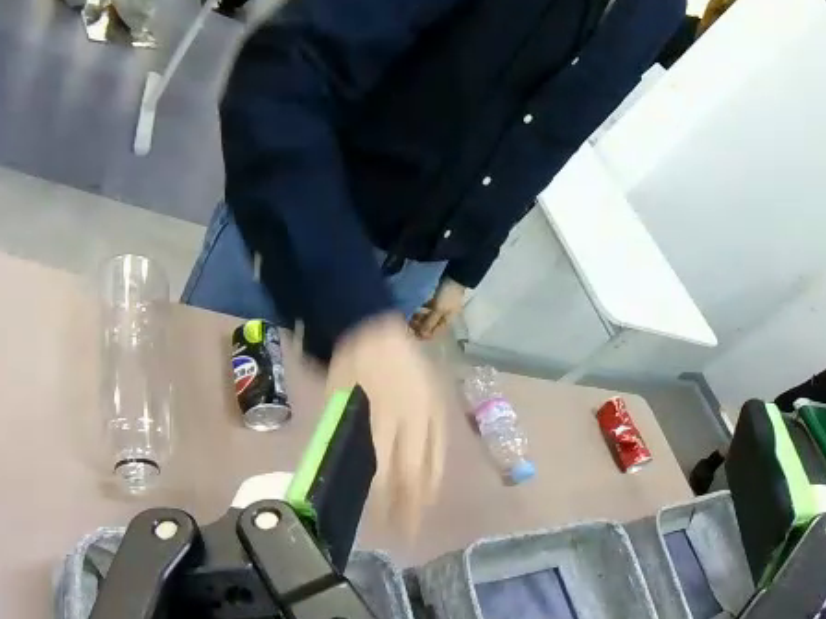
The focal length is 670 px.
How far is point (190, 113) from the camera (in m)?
2.422
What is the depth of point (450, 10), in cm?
63.8
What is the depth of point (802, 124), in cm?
249.0
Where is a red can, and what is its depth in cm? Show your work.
Location: (616, 424)
Opposite edges: (606, 403), (639, 468)
Size in pixels = sqrt((639 - 606)^2 + (468 - 403)^2) = 73 px
Real size: about 12.5 cm
Depth = focal length * real size / size in pixels = 670 * 12.5 / 73 = 114.7 cm
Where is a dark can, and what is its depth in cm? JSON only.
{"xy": [257, 358], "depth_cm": 67.3}
